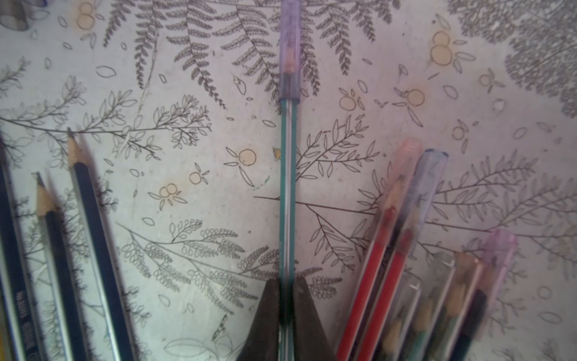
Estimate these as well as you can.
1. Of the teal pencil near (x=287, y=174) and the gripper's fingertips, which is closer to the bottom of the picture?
The gripper's fingertips.
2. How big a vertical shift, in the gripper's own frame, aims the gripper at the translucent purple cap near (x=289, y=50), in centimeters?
9.5 centimetres up.
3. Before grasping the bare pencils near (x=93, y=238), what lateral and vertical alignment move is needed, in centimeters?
9.2 centimetres to the left, then 2.1 centimetres up.
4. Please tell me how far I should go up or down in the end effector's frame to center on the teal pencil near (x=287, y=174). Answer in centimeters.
4.5 centimetres up.
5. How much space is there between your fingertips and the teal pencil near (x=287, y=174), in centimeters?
Approximately 5.2 centimetres.
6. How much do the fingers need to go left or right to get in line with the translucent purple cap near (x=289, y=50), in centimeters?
0.1 centimetres to the right.
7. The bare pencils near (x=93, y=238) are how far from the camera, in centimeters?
Approximately 9.6 centimetres.
